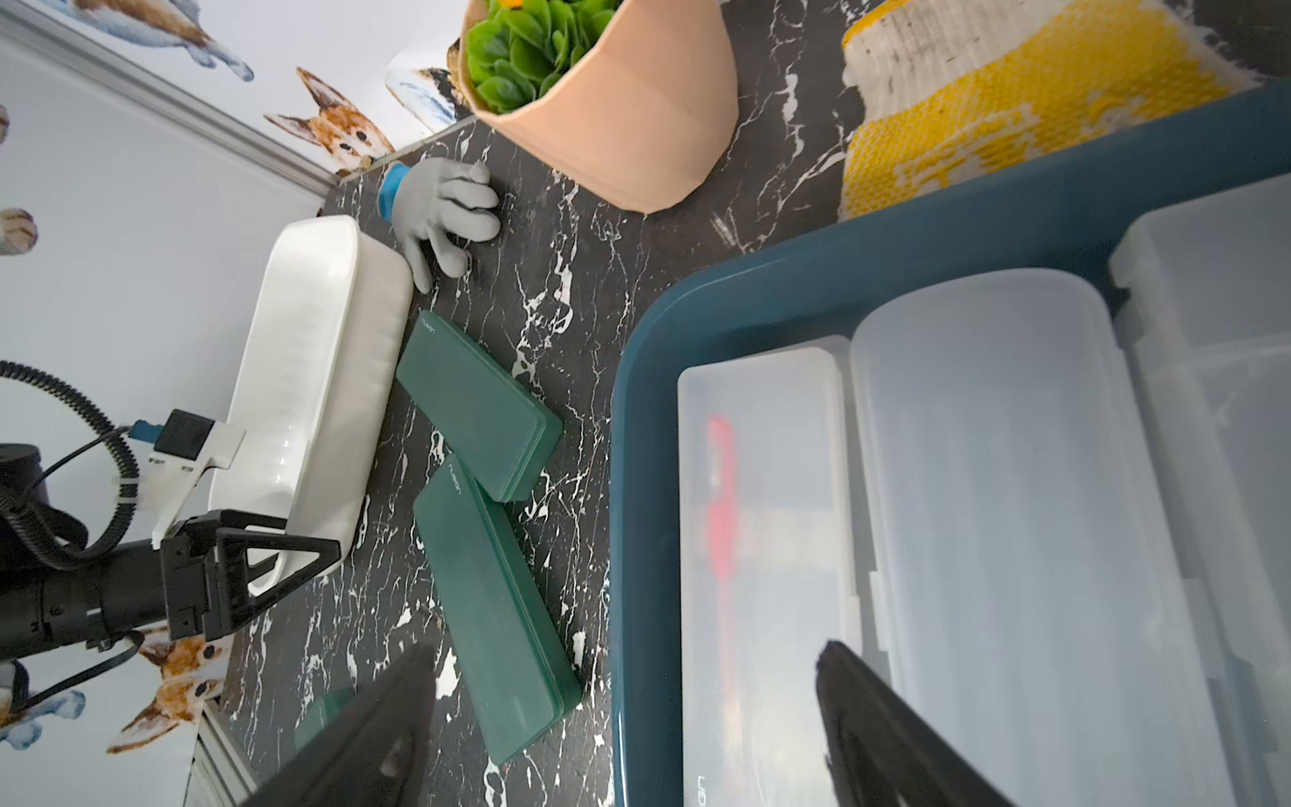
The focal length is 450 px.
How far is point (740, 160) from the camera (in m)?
0.284
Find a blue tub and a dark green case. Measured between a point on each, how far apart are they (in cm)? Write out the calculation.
Blue tub: pixel (1051, 211), depth: about 14.3 cm
Dark green case: pixel (518, 674), depth: about 28.9 cm
Difference in the image plane: about 29.8 cm
Depth difference = 28.9 - 14.3 = 14.6 cm
Distance = sqrt(difference in the image plane^2 + depth difference^2) = sqrt(29.8^2 + 14.6^2) = 33.2 cm
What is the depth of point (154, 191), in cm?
56.8
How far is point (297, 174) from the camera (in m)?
0.673
